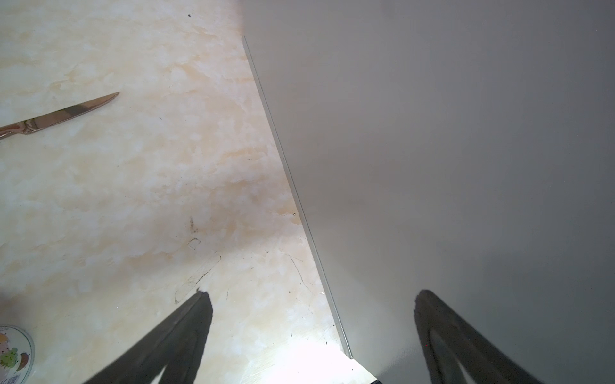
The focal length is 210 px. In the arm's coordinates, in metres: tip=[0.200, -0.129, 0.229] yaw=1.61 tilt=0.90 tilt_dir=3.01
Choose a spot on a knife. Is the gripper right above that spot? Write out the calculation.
Knife: pixel (93, 104)
Spot straight below the gripper: (275, 291)
Error right in the image ~ -0.286 m
Error up in the image ~ 0.241 m
Image right, in the arm's axes = (cos(yaw), sin(yaw)) = (cos(1.61), sin(1.61)) = (-0.039, 0.999)
Image up, in the arm's axes = (-sin(yaw), cos(yaw)) = (-0.999, -0.039)
Move = error right * image right + error up * image up = -0.286 * (-0.039, 0.999) + 0.241 * (-0.999, -0.039) = (-0.230, -0.295) m
Goal = tip + move = (0.200, -0.129) + (-0.230, -0.295) = (-0.030, -0.424) m
Length of the move = sqrt((-0.230)**2 + (-0.295)**2) = 0.374 m
Lined up (within 0.02 m)? 0.374 >= 0.02, so no
